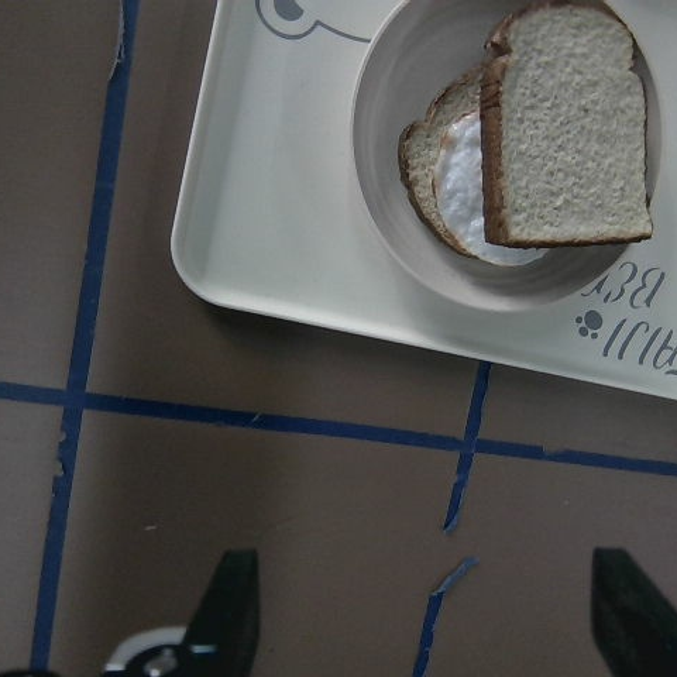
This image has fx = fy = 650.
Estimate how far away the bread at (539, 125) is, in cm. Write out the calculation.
True size ≈ 9.1 cm
Opposite edges: (481, 128), (644, 120)
Size in pixels = √((644 − 481)² + (128 − 120)²) = 163 px
Depth = focal length × true size / size in pixels = 650 × 9.1 / 163 = 36.3 cm
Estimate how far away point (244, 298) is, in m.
0.372
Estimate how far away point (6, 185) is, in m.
0.337
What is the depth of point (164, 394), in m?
0.374
